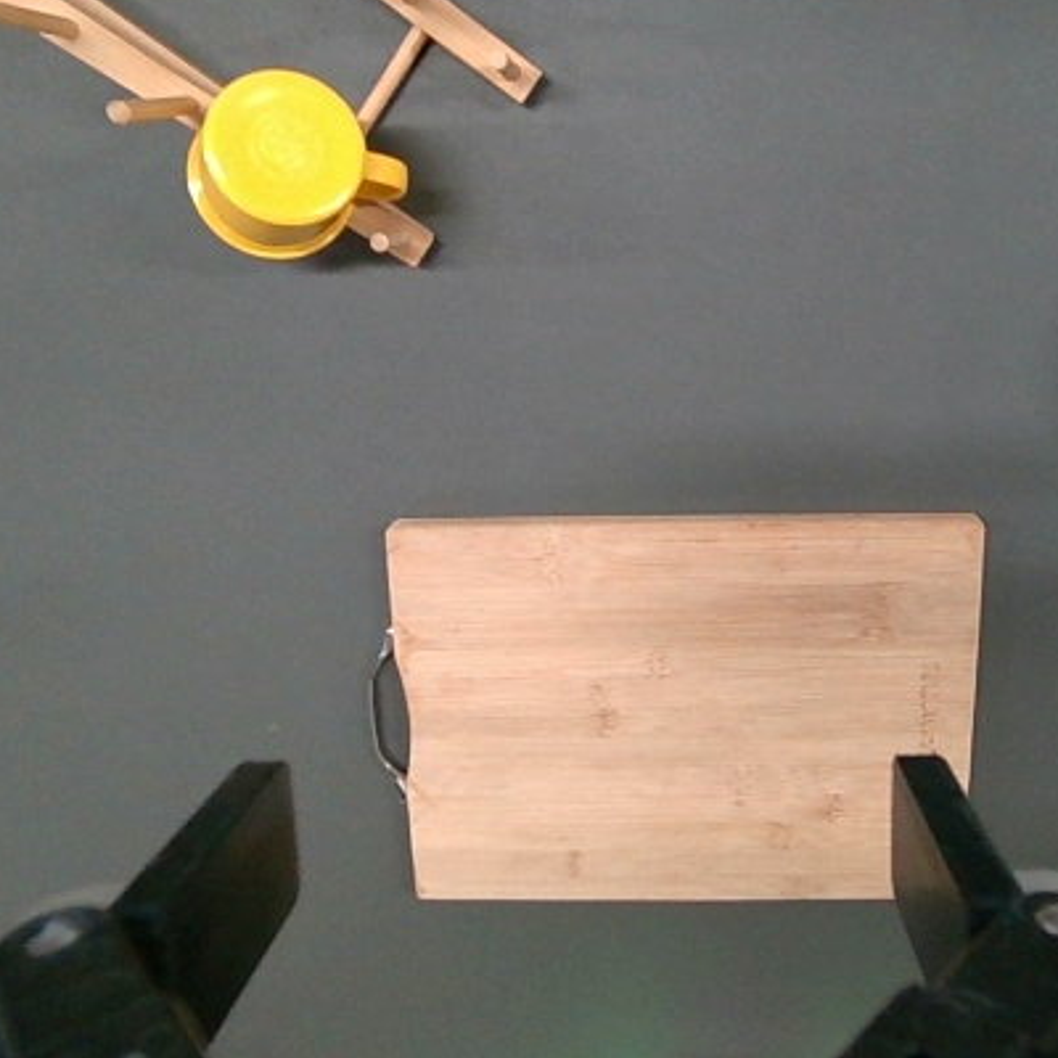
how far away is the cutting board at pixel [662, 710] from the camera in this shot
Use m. The camera is 0.590 m from the cutting board at pixel [662, 710].
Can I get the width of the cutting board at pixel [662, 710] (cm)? 32.4 cm
